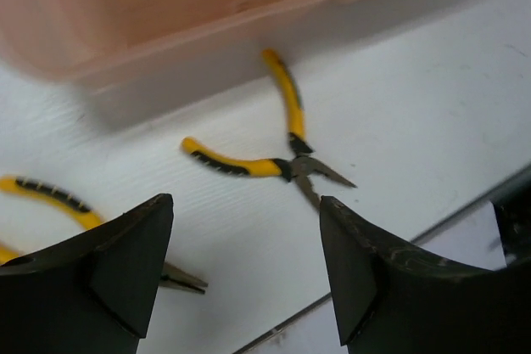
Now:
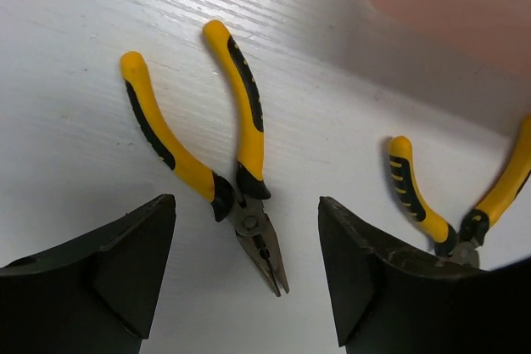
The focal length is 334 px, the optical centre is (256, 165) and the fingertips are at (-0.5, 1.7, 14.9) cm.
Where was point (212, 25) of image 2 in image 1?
out of view
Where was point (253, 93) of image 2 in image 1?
[61, 197]
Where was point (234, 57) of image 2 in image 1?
[29, 188]
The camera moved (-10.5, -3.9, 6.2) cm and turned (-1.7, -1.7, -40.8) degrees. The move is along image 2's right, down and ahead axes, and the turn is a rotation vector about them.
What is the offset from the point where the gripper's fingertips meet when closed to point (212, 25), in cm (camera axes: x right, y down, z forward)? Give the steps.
Same point in image 1: out of view, so can't triangulate
Depth ~ 15.6 cm
Right of the camera = (x - centre x) * depth / focal length = (212 - 256) * 15.6 / 334 = -2.1 cm
Down from the camera = (y - centre y) * depth / focal length = (25 - 165) * 15.6 / 334 = -6.5 cm
From the fingertips = (right, down, depth) - fingertips = (-2.1, -6.5, 15.6) - (-0.5, 1.7, 14.9) = (-1.6, -8.2, 0.7) cm
If I closed now, would that point be between the fingertips? no
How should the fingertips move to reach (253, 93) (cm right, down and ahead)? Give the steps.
Same point in image 1: (61, 197)
Lens distortion: small
Without the rotation = (61, 197) rotated by (1.7, 1.7, 40.8) degrees = (102, 57)
Disparity in x = 102 - 253 = -151 px
Pixels from centre = 102 - 256 = -154 px
Depth = (focal length * move right - pixels from centre * move ahead) / disparity = (334 * (-10.5) - (-154) * 6.2) / (-151) = (-3507 - (-954.8)) / (-151) = -2552.2 / (-151) = 16.9 cm
Right of the camera = (x - centre x) * depth / focal length = (253 - 256) * 16.9 / 334 = -0.2 cm
Down from the camera = (y - centre y) * depth / focal length = (93 - 165) * 16.9 / 334 = -3.6 cm
From the fingertips = (right, down, depth) - fingertips = (-0.2, -3.6, 16.9) - (-0.5, 1.7, 14.9) = (0.3, -5.3, 2.0) cm
If I closed now, would that point be between the fingertips? no
